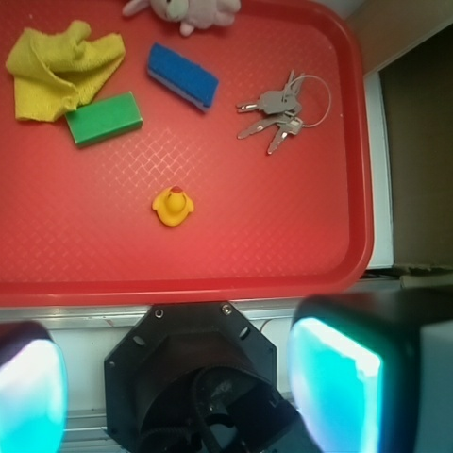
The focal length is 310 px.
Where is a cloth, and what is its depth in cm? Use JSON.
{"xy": [59, 71], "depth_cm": 24.1}
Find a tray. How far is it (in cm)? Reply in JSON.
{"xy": [37, 245], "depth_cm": 25.7}
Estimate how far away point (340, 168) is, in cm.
30.9
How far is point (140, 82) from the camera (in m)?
0.276
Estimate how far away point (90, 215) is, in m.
0.265
